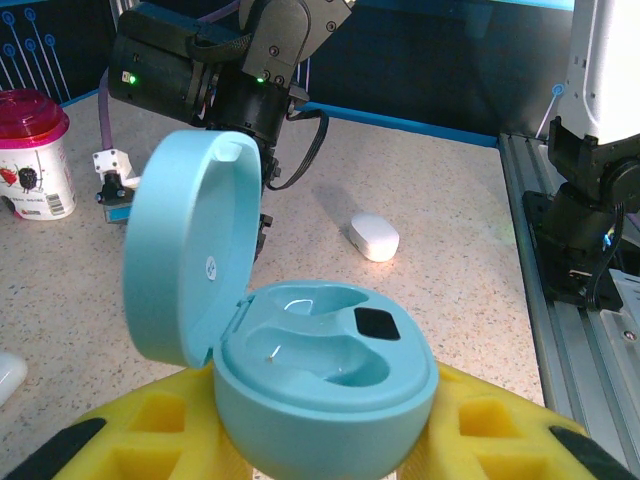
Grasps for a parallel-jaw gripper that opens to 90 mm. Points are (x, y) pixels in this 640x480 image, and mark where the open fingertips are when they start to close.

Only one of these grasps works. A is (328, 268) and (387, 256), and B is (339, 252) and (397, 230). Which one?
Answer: B

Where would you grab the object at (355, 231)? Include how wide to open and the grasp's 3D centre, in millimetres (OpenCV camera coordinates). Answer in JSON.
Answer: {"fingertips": [[337, 247], [408, 244]], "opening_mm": 78, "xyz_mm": [56, 7, 408]}

